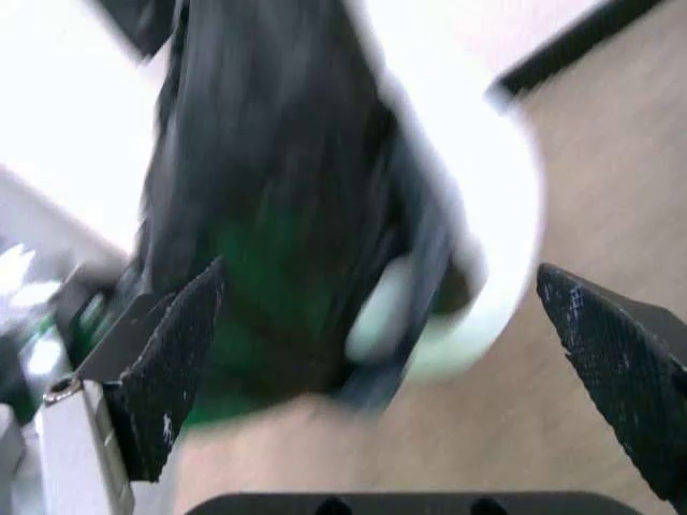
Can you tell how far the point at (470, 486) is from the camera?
~41.5 centimeters
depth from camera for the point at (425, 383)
~50.1 centimeters
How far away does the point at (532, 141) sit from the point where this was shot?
~55.8 centimeters
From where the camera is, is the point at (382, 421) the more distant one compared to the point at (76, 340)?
Yes
